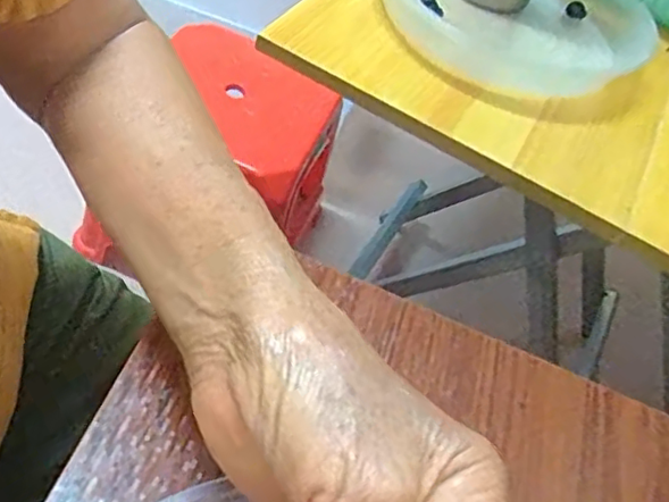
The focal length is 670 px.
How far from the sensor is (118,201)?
255 mm

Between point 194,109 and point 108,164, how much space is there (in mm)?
47

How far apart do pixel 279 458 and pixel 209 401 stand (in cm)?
3.4

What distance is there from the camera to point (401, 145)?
1.37 meters

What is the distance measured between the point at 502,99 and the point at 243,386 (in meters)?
0.42

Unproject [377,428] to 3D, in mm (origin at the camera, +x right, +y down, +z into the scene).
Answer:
(10, 46, 182)

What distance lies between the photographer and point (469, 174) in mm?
1273

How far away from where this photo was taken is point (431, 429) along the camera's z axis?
19.1cm

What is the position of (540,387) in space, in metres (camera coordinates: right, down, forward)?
(0.094, 0.064, 0.345)

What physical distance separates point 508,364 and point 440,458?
0.555 feet

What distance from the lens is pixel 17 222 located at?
0.42 meters

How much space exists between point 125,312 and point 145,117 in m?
0.22

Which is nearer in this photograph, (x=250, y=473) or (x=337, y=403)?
(x=337, y=403)

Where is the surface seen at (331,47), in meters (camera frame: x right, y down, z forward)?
(-0.006, -0.192, 0.623)

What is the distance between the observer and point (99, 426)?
0.26 m

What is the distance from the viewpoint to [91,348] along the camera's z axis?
42.3 centimetres

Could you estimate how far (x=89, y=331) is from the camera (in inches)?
16.80

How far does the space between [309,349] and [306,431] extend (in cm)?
2.2

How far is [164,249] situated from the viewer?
0.756ft
